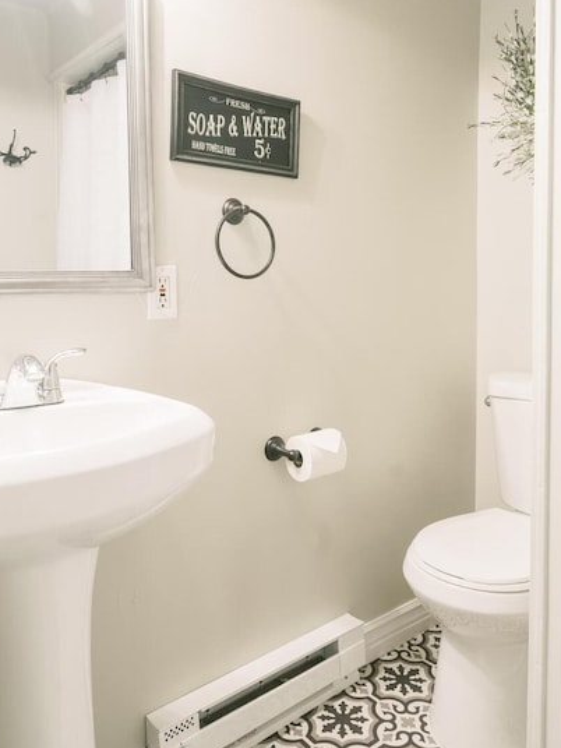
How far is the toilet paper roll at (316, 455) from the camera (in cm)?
155.4
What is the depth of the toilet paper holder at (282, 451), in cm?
161.4
